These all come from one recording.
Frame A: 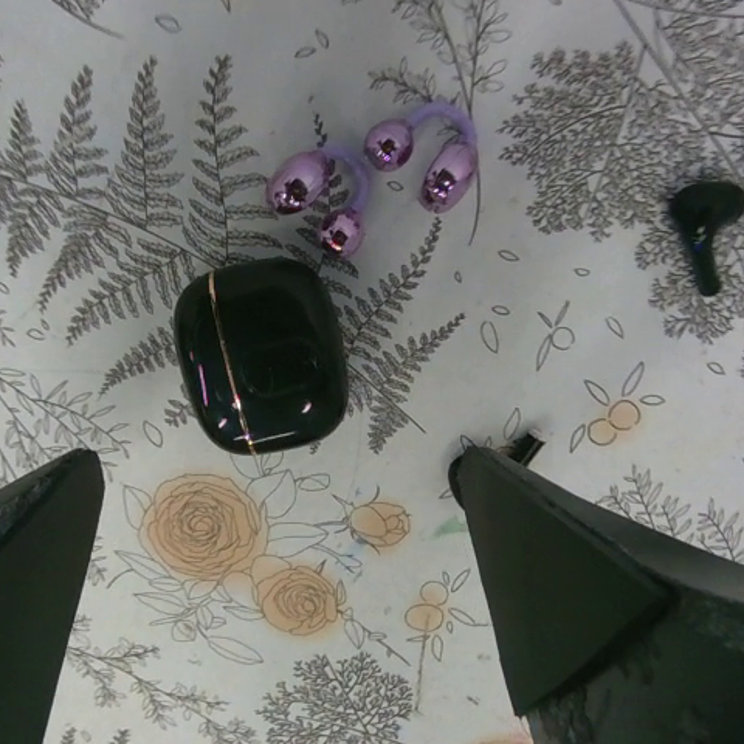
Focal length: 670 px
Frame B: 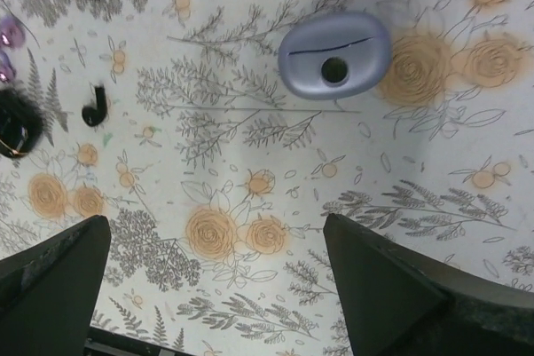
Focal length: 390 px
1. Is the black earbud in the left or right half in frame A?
Right
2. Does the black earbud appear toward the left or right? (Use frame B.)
Left
